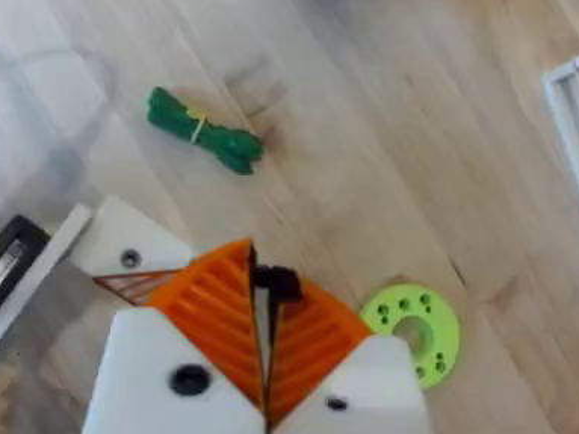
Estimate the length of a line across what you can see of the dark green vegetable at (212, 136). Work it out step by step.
Real size ≈ 9.7 cm
Opposite edges: (147, 104), (257, 159)
Apparent size = √((257 - 147)² + (159 - 104)²) = 123 px
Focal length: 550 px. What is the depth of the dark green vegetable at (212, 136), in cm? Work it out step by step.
Depth = focal length · real size / apparent size = 550 · 9.7 / 123 = 43.4 cm
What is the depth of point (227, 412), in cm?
12.8
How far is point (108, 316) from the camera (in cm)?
44.1
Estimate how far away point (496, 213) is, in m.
0.501
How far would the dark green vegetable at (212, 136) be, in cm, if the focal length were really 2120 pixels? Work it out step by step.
Depth = focal length · real size / apparent size = 2120 · 9.7 / 123 = 167.2 cm
